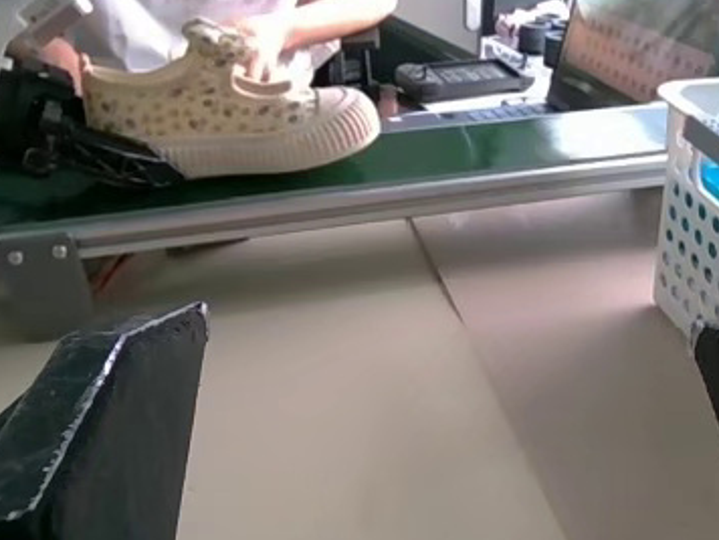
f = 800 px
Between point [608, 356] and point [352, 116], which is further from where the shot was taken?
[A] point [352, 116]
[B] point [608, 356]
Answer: [A] point [352, 116]
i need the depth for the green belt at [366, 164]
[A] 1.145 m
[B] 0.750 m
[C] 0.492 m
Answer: [C] 0.492 m
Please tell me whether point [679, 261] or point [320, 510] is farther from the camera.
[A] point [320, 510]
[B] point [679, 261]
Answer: [B] point [679, 261]
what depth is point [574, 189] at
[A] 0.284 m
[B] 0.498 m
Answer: [B] 0.498 m
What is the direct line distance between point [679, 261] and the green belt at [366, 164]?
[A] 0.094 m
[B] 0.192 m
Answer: [B] 0.192 m
